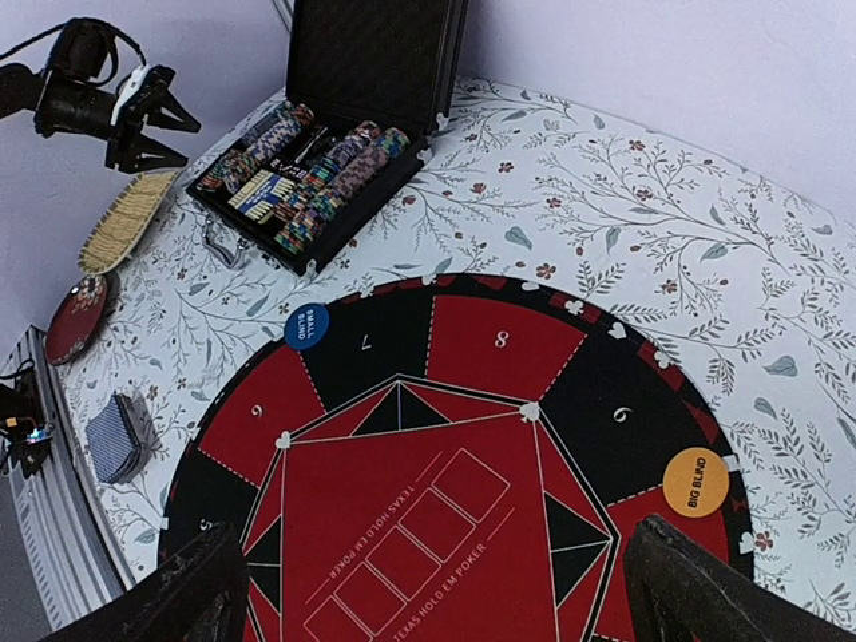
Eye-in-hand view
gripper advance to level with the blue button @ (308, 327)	312 mm
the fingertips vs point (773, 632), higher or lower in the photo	higher
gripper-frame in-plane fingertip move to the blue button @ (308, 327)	left 114 mm, down 98 mm
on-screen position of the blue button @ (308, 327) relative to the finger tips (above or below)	above
